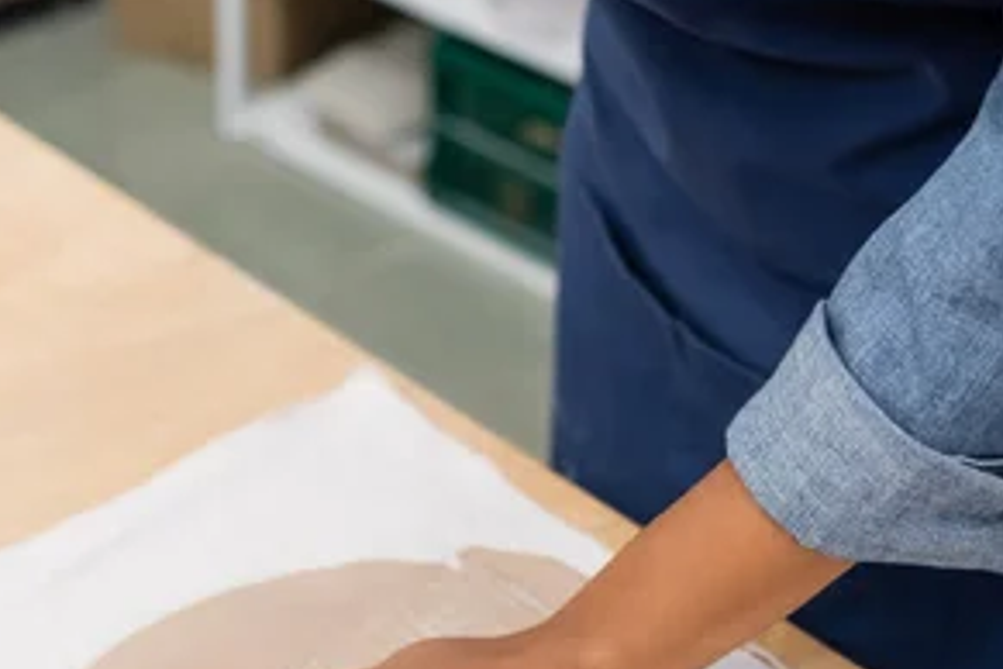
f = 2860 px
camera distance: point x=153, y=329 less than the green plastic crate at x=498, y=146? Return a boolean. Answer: True
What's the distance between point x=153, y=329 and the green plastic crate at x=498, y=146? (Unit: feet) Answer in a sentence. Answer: From point x=153, y=329 to the green plastic crate at x=498, y=146 it is 3.1 ft.
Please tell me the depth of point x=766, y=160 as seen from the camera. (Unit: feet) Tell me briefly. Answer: The picture puts point x=766, y=160 at a depth of 4.8 ft.
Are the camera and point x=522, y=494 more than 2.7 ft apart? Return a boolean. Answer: True
